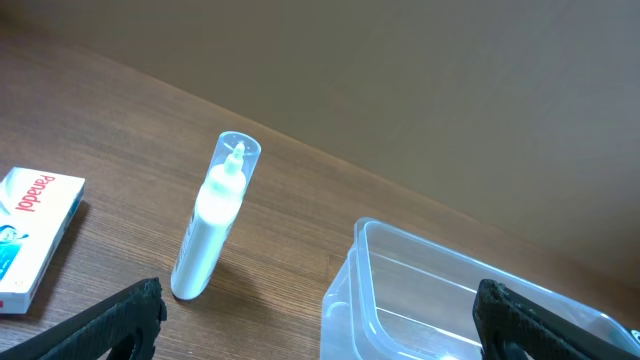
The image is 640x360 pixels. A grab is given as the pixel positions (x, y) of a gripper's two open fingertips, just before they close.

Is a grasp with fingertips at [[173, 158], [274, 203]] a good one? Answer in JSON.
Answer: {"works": true}

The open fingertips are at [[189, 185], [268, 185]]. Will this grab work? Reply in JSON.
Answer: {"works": true}

